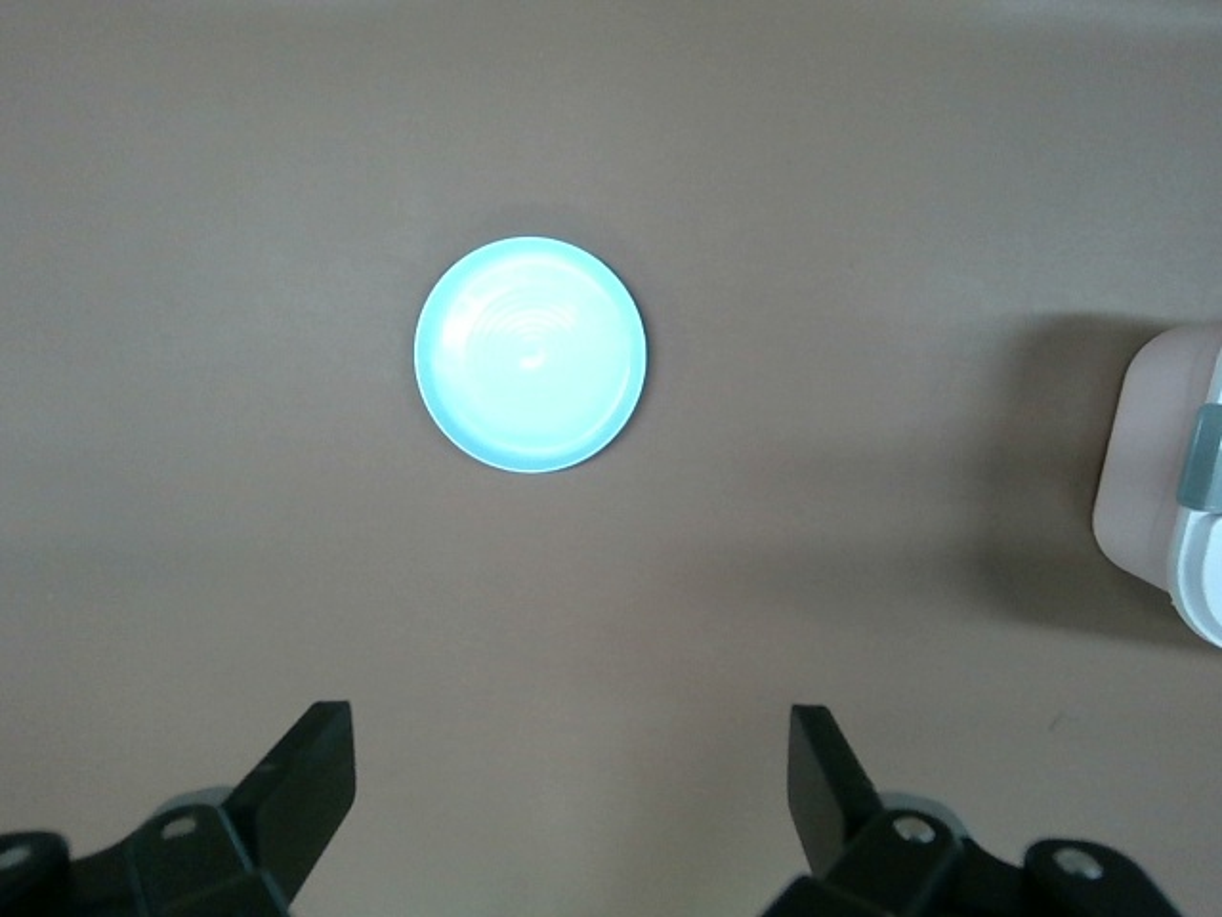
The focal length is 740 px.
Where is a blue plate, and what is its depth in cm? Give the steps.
Position in the image: (527, 333)
Edges: (530, 237), (530, 470)
Span in the image = 470 − 237 = 233 px
True span ≈ 18.5 cm
Depth = focal length × true span / span in the image = 740 × 18.5 / 233 = 58.8 cm
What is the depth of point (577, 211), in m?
0.589
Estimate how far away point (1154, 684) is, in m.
0.616
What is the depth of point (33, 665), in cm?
65.9
